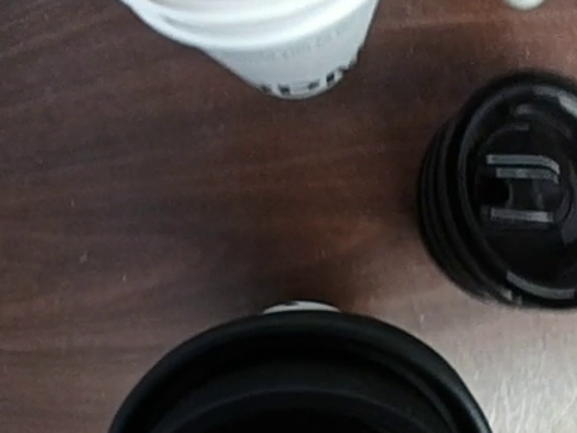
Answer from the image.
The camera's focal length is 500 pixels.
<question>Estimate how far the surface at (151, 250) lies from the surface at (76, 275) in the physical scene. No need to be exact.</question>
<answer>approx 5 centimetres</answer>
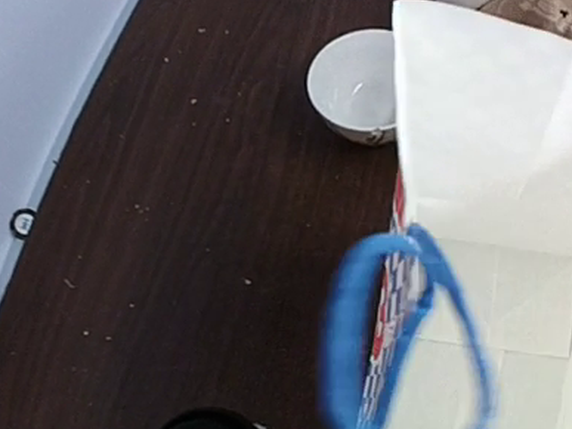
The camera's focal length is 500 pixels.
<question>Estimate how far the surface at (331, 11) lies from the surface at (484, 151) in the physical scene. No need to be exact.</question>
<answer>approx 36 centimetres</answer>
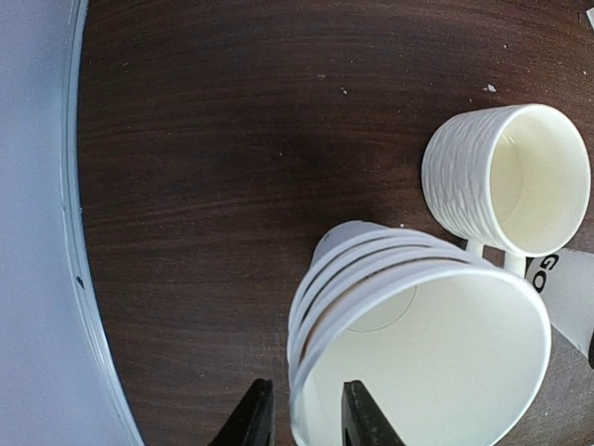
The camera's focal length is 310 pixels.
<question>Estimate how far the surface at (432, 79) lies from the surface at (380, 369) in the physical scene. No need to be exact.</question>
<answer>approx 21 centimetres</answer>
